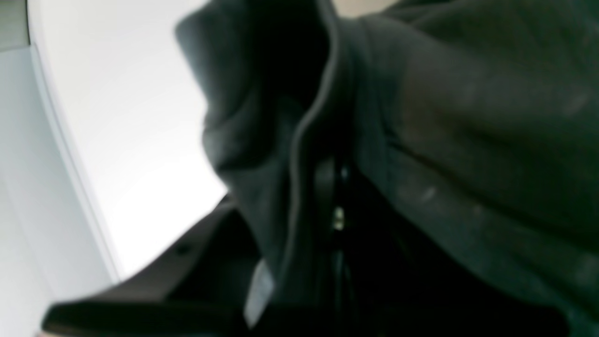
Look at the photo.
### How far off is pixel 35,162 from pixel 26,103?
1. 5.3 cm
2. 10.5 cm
2

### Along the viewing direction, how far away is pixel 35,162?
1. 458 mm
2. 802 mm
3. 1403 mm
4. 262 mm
1

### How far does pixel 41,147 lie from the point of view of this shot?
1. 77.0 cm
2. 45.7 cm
2

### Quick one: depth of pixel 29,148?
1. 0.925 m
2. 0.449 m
2

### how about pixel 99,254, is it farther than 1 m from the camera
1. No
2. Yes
1

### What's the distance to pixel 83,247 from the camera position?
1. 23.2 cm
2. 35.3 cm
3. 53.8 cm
3

